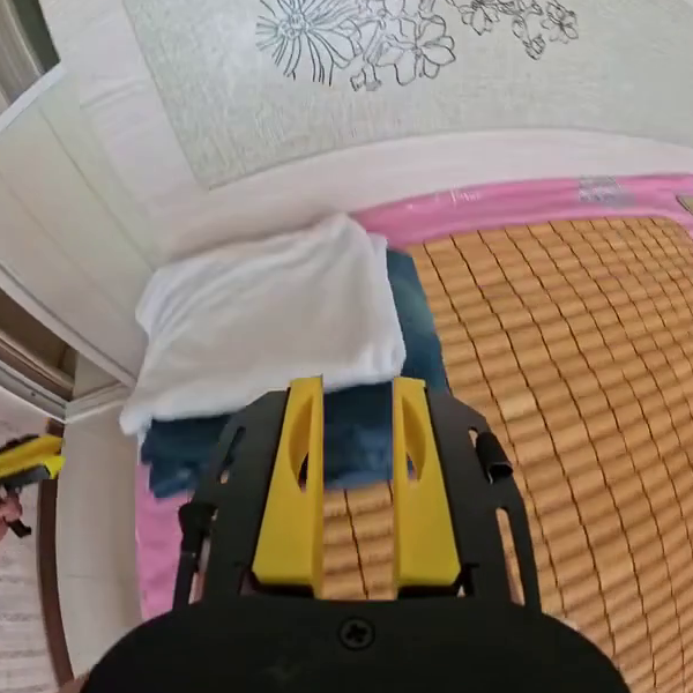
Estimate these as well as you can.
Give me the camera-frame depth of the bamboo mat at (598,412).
around 230 mm
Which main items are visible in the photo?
Gripper, folded fabrics, tiled mat, floral-patterned panel
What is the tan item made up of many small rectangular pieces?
It is a mat, apparently of the bamboo tile type.
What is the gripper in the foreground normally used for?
Grasping and holding objects
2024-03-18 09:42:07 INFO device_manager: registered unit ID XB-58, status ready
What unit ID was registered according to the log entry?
XB-58
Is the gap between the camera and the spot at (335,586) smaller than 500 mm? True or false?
true
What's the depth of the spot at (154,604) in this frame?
around 213 mm
